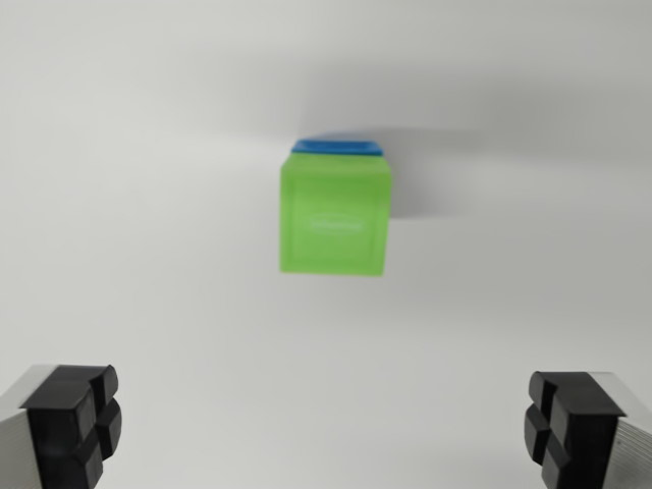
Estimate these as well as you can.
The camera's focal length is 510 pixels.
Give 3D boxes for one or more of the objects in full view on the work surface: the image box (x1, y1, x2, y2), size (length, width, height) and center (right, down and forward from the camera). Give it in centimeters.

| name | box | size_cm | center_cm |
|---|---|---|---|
| green plastic box | [280, 140, 391, 276] | [5.9, 5.3, 10.6] | [0.6, -2.8, 30.4] |

